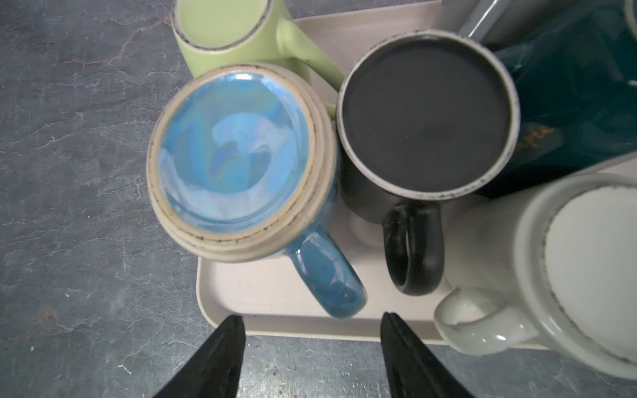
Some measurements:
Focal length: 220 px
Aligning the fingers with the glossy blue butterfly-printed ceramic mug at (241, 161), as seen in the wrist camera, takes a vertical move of 2.4 inches up.
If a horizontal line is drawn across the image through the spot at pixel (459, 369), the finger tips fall above it.
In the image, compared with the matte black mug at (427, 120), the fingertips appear lower.
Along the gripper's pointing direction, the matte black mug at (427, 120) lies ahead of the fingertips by 1.7 inches.
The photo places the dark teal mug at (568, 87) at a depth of 3.7 inches.
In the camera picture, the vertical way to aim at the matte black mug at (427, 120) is up.
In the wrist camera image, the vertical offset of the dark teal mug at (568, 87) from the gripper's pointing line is 3.4 inches up.
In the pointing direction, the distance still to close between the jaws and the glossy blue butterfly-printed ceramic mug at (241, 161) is 0.8 inches.
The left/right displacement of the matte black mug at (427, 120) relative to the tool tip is 2.0 inches to the right.
